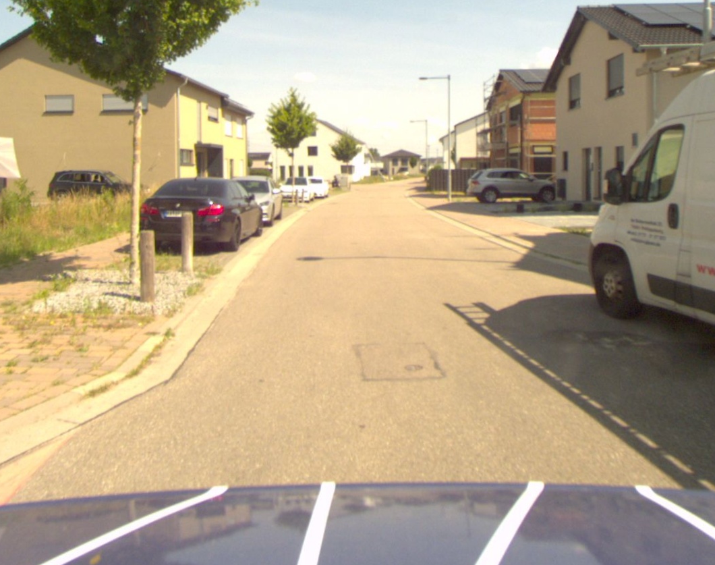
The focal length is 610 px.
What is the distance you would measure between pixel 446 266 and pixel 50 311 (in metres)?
6.43

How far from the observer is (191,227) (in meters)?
9.04

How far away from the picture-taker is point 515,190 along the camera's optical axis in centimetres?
2911

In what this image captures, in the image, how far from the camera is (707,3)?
857 centimetres

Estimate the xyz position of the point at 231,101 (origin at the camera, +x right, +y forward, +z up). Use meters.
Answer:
(-7.99, 36.50, 11.21)

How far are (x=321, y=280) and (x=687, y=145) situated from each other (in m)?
5.59

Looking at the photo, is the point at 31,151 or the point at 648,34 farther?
the point at 31,151

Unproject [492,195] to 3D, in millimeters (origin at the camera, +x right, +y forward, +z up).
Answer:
(6305, 29167, 4219)

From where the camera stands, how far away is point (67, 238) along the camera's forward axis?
43.7ft

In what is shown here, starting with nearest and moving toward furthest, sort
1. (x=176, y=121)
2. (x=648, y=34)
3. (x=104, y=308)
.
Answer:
1. (x=104, y=308)
2. (x=648, y=34)
3. (x=176, y=121)

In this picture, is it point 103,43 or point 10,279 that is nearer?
point 103,43

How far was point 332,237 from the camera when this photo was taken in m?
16.2

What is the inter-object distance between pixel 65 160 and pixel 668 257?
29632mm

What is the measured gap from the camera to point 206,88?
1238 inches

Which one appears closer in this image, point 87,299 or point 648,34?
point 87,299

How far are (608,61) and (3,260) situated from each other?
20087 mm

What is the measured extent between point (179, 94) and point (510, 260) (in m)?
22.1

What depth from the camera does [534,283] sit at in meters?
9.46

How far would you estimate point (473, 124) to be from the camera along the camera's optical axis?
56.1m

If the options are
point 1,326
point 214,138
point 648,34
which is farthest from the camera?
point 214,138

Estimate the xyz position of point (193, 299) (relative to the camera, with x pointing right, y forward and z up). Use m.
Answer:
(-2.21, 8.21, -0.19)

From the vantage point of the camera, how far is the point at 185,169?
30018mm

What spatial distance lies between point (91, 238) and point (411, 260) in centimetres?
761
